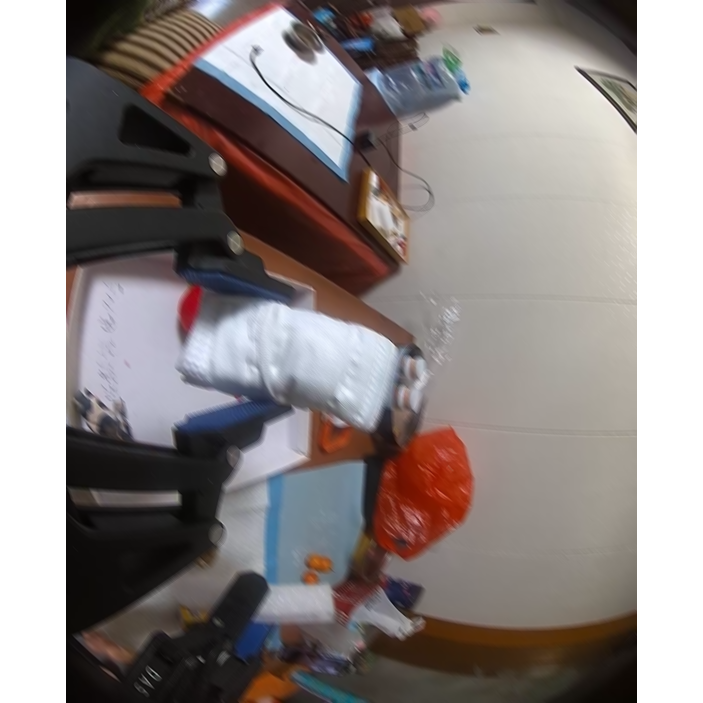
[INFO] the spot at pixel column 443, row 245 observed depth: 85.2 centimeters
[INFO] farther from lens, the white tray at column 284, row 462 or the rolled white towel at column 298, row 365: the white tray
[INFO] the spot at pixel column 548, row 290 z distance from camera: 64.4 centimeters
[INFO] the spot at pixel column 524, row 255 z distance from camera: 69.5 centimeters
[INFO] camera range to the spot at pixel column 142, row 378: 21.2 centimeters
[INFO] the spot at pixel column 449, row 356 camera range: 71.5 centimeters
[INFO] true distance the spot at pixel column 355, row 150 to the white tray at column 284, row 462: 82.4 centimeters
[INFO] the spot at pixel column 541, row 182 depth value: 66.5 centimeters
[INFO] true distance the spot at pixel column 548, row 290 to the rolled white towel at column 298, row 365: 84.6 centimeters
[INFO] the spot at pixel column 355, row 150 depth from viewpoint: 66.0 centimeters
